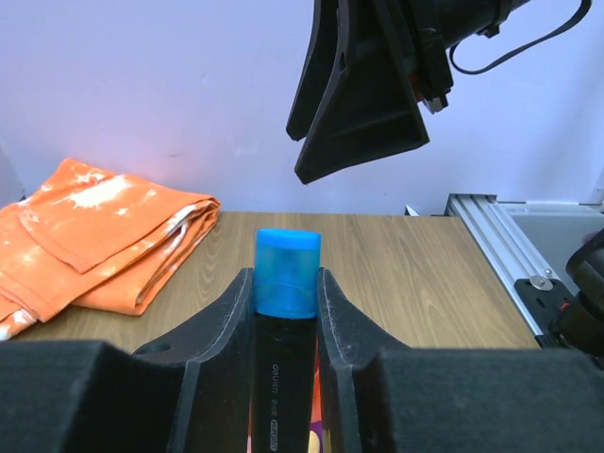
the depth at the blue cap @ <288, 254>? 5.3 in, roughly.
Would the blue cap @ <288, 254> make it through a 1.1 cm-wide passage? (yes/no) No
